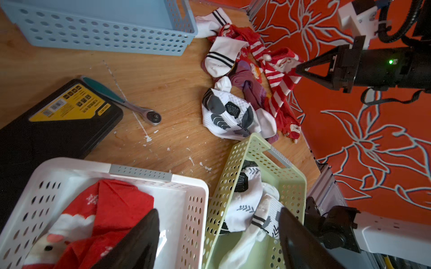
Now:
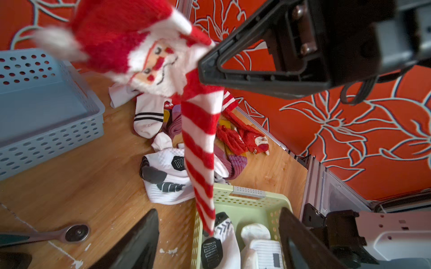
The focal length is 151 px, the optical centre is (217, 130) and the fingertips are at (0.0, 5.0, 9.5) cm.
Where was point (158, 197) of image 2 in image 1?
[210, 124]
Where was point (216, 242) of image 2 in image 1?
[245, 178]
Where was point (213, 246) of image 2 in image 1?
[241, 179]
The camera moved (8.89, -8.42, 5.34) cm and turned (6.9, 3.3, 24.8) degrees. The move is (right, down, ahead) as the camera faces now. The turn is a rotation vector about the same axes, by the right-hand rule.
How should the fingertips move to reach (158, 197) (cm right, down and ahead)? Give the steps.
Match in image 1: (210, 124)
Lens distortion: small, but non-square pixels can throw off triangulation
Depth by eye ≈ 30.8 cm
Right of the camera ≈ -12.2 cm
Down from the camera ≈ 12.9 cm
Offset = (right, down, depth) − fingertips = (-12.2, 12.9, 30.8) − (0.0, 5.0, 9.5) = (-12.2, 7.9, 21.3) cm
Between the fingers? no
